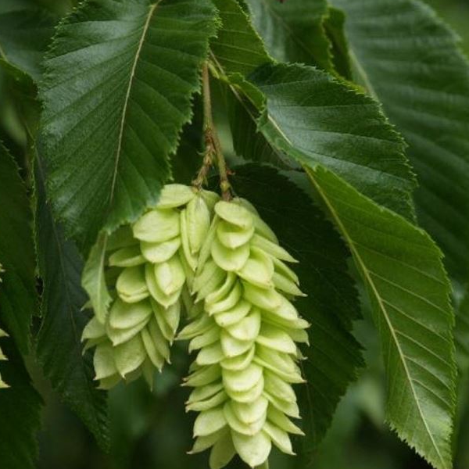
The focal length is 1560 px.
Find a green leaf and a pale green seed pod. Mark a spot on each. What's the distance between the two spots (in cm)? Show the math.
Green leaf: at (379, 266), depth ≈ 30.0 cm
Pale green seed pod: at (244, 341), depth ≈ 28.4 cm
Offset in the image plane ≈ 2.9 cm
Depth offset = 30.0 − 28.4 = 1.6 cm
Total distance = √(offset in the image plane² + depth offset²) = √(2.9² + 1.6²) = 3.3 cm
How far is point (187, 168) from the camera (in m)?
0.346
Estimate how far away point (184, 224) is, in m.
0.289
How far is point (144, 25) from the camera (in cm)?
30.8
